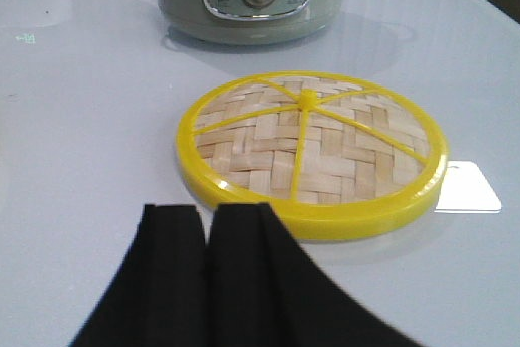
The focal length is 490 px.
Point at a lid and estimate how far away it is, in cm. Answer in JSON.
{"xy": [341, 154], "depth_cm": 36.7}
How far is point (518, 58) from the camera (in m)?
0.567
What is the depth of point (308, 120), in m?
0.395
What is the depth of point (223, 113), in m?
0.430
